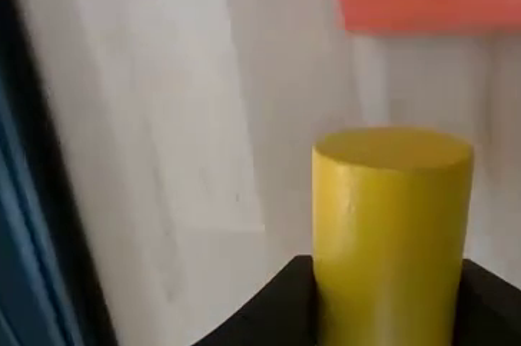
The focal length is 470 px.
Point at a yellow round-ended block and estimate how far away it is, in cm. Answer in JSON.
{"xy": [390, 172], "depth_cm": 7.5}
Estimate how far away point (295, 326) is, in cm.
7.1
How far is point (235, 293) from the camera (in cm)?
21.8
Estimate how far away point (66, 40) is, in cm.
20.4
